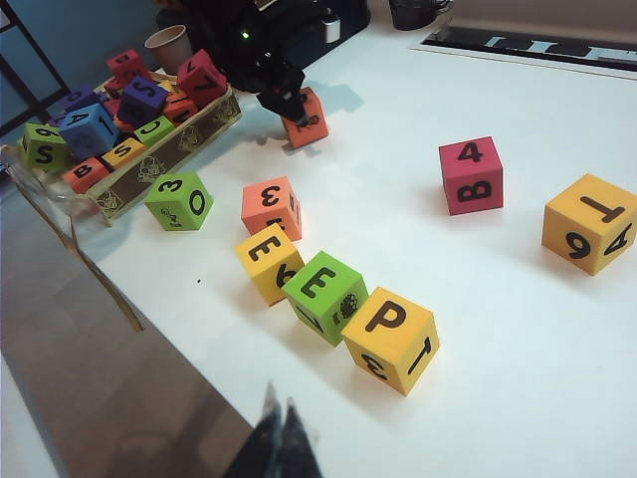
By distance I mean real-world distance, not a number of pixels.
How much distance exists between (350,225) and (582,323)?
0.763 feet

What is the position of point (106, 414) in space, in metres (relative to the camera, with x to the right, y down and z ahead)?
(-0.623, 0.506, 1.299)

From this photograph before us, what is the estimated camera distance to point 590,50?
0.581 m

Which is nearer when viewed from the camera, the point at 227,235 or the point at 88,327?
the point at 227,235

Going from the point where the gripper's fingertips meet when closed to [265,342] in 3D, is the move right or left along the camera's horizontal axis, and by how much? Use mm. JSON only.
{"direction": "left", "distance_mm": 45}

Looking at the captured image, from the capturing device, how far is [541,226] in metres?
0.418

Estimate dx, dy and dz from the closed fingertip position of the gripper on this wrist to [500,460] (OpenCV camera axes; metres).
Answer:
(0.125, 0.110, 0.205)

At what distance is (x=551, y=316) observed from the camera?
14.07 inches

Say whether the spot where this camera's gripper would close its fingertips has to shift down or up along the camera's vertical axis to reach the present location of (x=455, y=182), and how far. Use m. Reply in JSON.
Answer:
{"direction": "up", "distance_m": 0.089}

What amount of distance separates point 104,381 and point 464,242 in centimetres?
131.6

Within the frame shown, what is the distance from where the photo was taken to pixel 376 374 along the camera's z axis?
1.172ft

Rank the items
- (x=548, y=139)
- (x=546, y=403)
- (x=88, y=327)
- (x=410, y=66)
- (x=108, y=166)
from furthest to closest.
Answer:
(x=88, y=327)
(x=410, y=66)
(x=108, y=166)
(x=548, y=139)
(x=546, y=403)

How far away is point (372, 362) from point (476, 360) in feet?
0.267

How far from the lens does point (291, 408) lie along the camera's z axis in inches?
14.33

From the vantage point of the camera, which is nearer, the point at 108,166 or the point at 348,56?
the point at 108,166

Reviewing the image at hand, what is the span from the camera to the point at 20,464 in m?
0.399

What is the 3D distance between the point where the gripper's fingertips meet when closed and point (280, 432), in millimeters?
10

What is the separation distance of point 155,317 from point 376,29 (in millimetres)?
614

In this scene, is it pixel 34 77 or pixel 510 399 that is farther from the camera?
pixel 34 77

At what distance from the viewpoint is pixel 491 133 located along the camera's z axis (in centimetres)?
52.4

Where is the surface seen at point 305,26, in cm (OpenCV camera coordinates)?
(-2.2, -24.2, 52.1)

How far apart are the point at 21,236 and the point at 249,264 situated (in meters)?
2.136

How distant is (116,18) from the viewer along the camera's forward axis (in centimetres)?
277.1

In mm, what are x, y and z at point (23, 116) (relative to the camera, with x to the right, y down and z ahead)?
(-1690, -682, 2549)

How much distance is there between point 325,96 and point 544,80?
0.983 ft

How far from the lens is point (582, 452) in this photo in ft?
0.952

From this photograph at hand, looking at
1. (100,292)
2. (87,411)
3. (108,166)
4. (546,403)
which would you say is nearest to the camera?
(546,403)
